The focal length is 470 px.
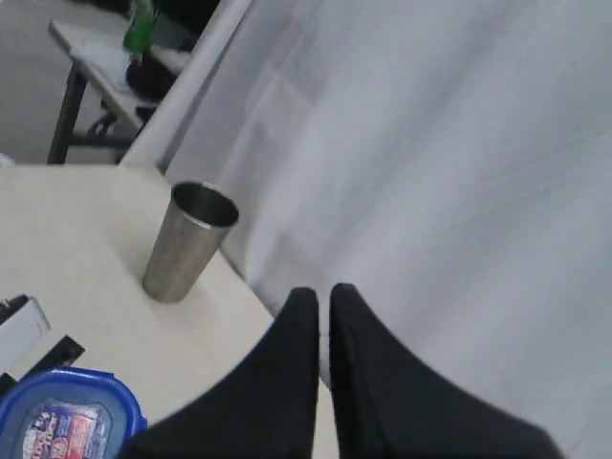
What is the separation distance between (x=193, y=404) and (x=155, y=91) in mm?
1378

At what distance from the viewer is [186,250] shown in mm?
604

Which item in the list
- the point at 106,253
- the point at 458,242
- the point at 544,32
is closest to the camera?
the point at 544,32

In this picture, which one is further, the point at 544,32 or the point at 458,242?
the point at 458,242

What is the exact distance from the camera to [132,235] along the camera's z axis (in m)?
0.732

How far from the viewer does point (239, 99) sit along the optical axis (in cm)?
73.5

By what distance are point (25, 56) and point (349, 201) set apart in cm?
234.6

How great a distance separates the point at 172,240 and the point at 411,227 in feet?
0.981

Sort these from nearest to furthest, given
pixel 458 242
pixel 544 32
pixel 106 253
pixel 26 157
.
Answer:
1. pixel 544 32
2. pixel 458 242
3. pixel 106 253
4. pixel 26 157

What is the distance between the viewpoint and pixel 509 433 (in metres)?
0.055

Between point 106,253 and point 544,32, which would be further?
point 106,253

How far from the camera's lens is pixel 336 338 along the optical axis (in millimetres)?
98

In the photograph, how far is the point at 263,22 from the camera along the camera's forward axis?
690 millimetres

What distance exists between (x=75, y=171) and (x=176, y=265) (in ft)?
0.967

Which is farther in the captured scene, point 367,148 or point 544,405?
point 367,148

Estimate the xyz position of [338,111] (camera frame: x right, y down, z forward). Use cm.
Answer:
(4.3, -12.7, 61.9)

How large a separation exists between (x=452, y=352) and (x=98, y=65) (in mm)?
1313

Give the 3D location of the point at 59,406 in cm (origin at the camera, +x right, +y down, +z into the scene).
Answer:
(-15.7, 12.7, 30.4)

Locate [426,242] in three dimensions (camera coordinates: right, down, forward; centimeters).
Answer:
(14.1, 4.0, 54.9)

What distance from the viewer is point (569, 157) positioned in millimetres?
445

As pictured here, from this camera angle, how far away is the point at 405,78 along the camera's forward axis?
1.809 feet

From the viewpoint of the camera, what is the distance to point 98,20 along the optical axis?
2.351 meters

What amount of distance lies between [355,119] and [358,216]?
0.125 metres
